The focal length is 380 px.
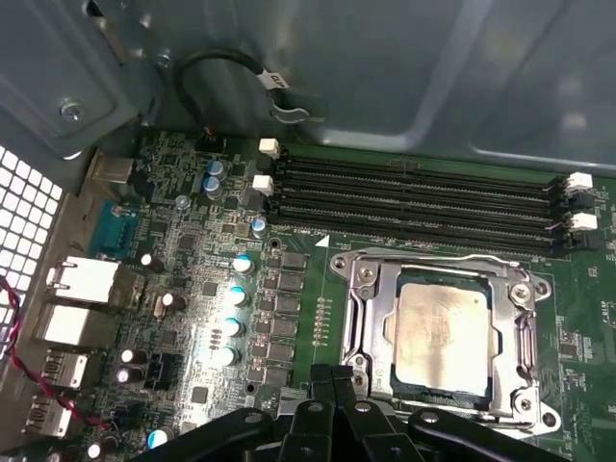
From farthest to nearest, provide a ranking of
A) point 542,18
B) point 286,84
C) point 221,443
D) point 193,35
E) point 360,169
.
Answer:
1. point 360,169
2. point 286,84
3. point 193,35
4. point 542,18
5. point 221,443

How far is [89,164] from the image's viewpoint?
0.552ft

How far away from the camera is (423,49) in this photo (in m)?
0.139

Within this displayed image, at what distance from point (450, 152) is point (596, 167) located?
7.3cm

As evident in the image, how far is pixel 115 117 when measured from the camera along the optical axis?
0.486 feet

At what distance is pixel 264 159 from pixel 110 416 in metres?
0.124

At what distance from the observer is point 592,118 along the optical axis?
0.159 m

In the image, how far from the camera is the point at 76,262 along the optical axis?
0.153 metres

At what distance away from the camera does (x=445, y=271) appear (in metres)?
0.175

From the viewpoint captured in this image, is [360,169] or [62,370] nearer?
[62,370]

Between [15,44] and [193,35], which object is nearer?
[15,44]

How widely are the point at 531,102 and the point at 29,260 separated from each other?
0.678 ft

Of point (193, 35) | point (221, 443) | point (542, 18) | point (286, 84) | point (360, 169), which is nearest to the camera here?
point (221, 443)

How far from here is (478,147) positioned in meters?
0.189

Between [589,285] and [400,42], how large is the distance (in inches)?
5.56

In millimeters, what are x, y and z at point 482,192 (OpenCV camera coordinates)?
(89, -21, 191)

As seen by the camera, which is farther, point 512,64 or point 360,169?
point 360,169

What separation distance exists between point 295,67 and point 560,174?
146 millimetres

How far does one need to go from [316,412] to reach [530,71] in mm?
141

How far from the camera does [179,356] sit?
0.170 m

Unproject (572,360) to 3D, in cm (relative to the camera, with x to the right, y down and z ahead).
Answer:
(11.8, 5.5, 16.7)

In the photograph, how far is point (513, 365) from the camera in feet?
0.526

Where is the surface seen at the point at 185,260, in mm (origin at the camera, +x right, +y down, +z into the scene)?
(-58, 12, 183)
